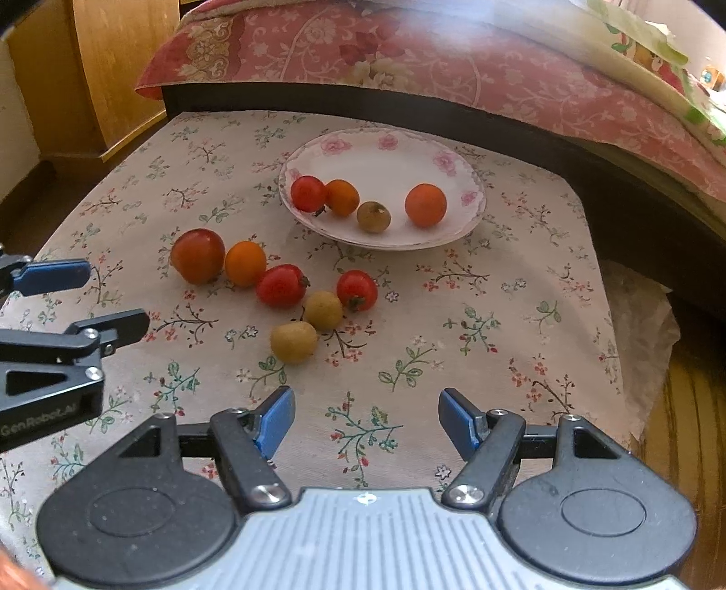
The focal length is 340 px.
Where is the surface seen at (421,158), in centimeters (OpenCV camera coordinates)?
(5.8, -16.4, 32.4)

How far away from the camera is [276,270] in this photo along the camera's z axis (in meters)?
0.23

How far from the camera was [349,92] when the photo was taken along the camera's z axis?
36.1cm

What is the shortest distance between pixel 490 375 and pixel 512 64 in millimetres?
354

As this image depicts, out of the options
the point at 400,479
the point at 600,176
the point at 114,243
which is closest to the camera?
the point at 400,479

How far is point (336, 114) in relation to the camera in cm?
38.8

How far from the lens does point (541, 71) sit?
0.28 m

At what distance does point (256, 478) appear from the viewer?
60 mm

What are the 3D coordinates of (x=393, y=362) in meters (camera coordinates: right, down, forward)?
(0.018, 0.031, 0.222)

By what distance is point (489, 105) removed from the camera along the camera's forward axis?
32.9 cm

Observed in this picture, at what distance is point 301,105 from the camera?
1.262 feet

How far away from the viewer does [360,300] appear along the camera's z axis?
22.2 centimetres

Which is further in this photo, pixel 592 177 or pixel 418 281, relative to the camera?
pixel 592 177

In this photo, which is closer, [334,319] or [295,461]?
[295,461]

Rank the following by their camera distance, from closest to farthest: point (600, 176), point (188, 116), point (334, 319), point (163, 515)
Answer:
point (163, 515) → point (334, 319) → point (600, 176) → point (188, 116)

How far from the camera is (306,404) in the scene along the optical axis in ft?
0.67

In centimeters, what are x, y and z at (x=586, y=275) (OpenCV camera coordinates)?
(21.2, -3.8, 27.4)

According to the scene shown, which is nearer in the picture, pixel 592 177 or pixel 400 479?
pixel 400 479

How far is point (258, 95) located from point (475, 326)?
411 mm

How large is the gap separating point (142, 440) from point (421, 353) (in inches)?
7.29

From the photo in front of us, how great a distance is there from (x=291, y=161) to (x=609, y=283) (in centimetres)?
60.4

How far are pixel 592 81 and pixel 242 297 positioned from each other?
45.9cm

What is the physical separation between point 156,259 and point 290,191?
133 millimetres
